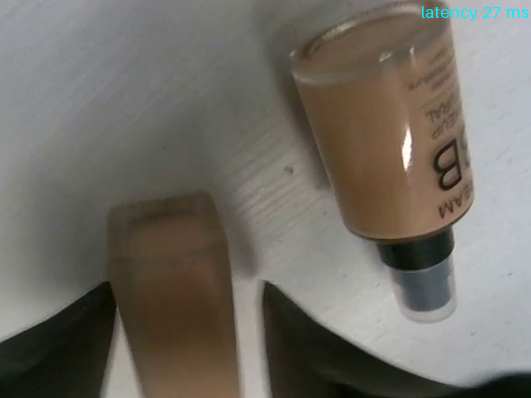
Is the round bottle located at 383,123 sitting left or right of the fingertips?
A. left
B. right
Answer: B. right
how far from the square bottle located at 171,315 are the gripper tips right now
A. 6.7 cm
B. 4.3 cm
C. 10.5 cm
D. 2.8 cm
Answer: D. 2.8 cm
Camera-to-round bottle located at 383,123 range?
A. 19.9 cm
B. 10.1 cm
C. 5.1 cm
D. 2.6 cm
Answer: B. 10.1 cm
